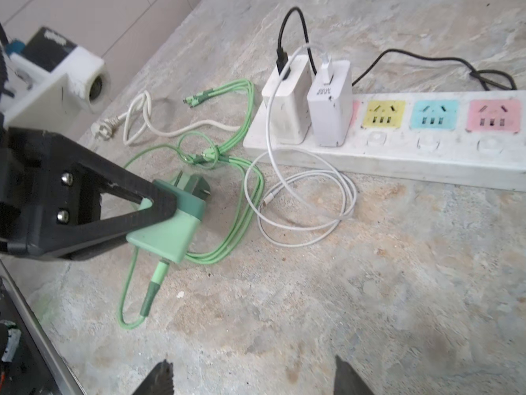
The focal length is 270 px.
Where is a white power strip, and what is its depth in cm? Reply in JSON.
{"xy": [460, 146], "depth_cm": 22.1}
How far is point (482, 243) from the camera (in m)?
0.21
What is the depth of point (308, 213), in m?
0.28
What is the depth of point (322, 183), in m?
0.29
